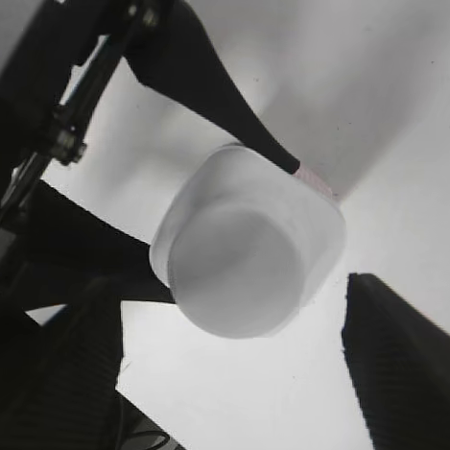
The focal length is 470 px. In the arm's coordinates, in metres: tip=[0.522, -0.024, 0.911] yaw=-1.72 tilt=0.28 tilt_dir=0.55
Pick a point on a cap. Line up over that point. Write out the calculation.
Cap: pixel (235, 271)
Where the gripper would land: (243, 290)
Error right in the image ≈ -0.003 m
Error up in the image ≈ 0.005 m
Image right, in the arm's axes = (cos(yaw), sin(yaw)) = (cos(-1.72), sin(-1.72)) = (-0.149, -0.989)
Image up, in the arm's axes = (-sin(yaw), cos(yaw)) = (0.989, -0.149)
Move = error right × image right + error up × image up = -0.003 × (-0.149, -0.989) + 0.005 × (0.989, -0.149) = (0.005, 0.002) m
Goal = tip + move = (0.522, -0.024) + (0.005, 0.002) = (0.527, -0.022) m
Length of the move = √(0.005² + 0.002²) = 0.005 m
Lined up before the move (within 0.02 m)? 0.005 < 0.02, so yes
